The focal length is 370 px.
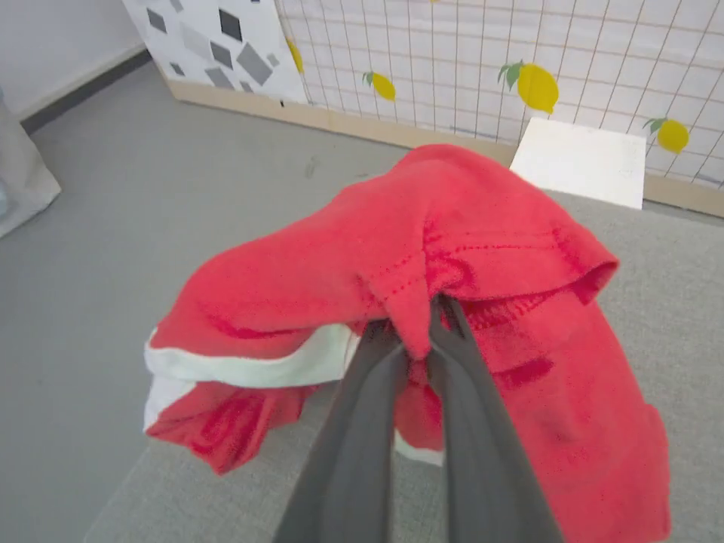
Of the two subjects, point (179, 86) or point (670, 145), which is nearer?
point (670, 145)

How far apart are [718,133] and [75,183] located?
5.024 feet

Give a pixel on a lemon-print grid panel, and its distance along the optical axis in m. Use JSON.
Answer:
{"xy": [599, 67], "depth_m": 0.573}

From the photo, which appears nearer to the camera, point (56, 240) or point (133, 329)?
point (133, 329)

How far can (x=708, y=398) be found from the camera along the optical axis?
0.553 feet

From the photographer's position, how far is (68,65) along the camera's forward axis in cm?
133.2

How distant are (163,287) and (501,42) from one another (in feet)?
2.69

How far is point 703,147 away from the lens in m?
0.57

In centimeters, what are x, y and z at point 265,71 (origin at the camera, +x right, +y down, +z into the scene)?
(-25.4, -52.9, 97.1)

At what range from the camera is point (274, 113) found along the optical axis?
1089 mm

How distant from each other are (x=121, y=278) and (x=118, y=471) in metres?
0.41

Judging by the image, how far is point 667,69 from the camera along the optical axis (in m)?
0.52

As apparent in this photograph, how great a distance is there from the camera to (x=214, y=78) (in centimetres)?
109.3

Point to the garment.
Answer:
(450,248)

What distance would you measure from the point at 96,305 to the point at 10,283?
0.27m

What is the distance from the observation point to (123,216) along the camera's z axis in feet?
3.18

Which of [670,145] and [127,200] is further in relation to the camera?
[127,200]

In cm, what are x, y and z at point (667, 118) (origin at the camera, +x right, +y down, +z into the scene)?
(54.1, -27.2, 57.5)

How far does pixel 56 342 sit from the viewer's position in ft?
2.50

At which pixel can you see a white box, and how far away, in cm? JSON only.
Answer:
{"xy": [581, 161], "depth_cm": 60.9}
